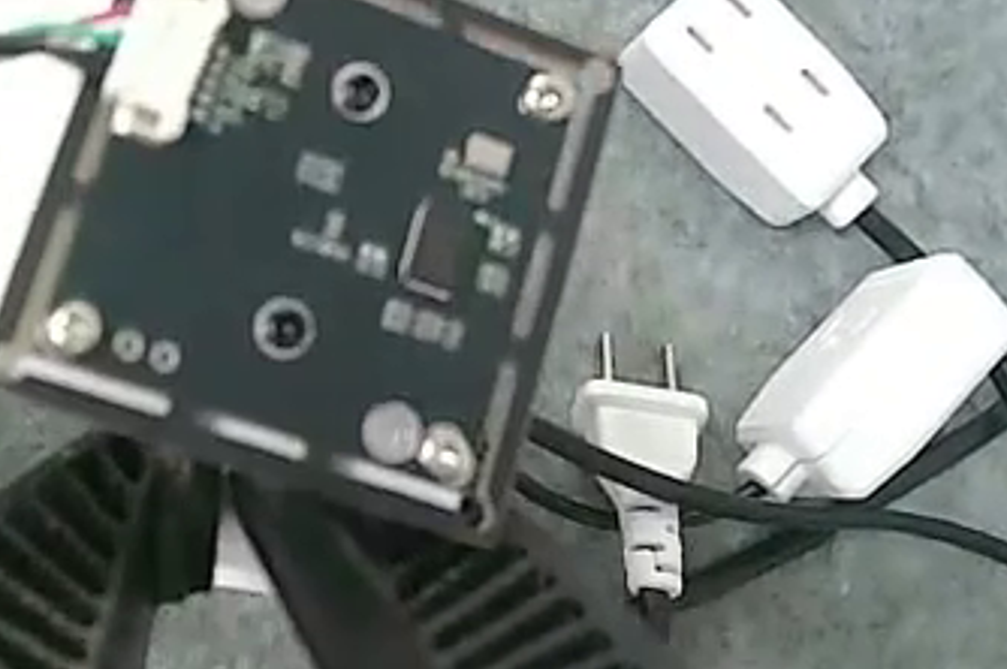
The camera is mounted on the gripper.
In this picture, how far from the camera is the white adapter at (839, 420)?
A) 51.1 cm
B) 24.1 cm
B
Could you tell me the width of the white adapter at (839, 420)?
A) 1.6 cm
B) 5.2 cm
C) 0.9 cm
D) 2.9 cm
D
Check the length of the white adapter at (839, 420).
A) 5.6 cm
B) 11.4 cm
A
